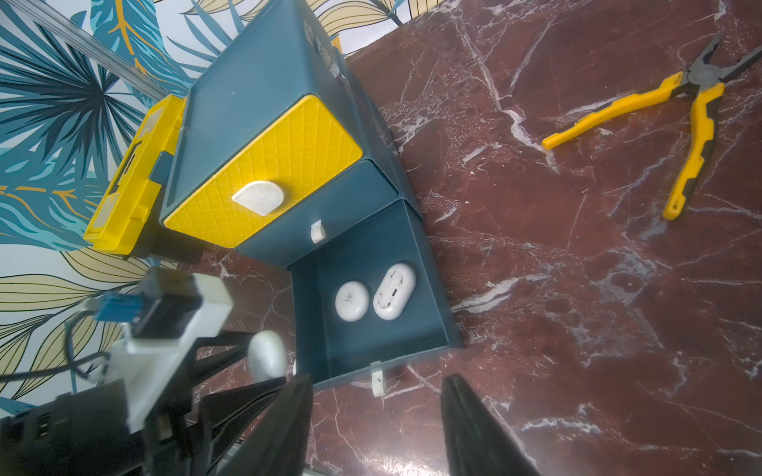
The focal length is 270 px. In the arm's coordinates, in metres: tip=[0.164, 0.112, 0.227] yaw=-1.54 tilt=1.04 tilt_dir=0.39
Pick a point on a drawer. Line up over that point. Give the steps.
Drawer: at (361, 190)
Where the gripper would land: (490, 385)
Gap right in the image ≈ -0.074 m
Gap up in the image ≈ 0.164 m
Image right, in the arm's axes = (cos(yaw), sin(yaw)) = (cos(-1.54), sin(-1.54)) = (0.031, -1.000)
Image up, in the arm's axes = (-sin(yaw), cos(yaw)) = (1.000, 0.031)
Move = gap right · image right + gap up · image up = -0.074 · (0.031, -1.000) + 0.164 · (1.000, 0.031) = (0.162, 0.079) m
Goal = tip + move = (0.164, 0.112) + (0.162, 0.079) = (0.326, 0.191) m
Length of the move = √(0.162² + 0.079²) = 0.180 m
Lined up already (within 0.02 m)? 0.180 ≥ 0.02, so no
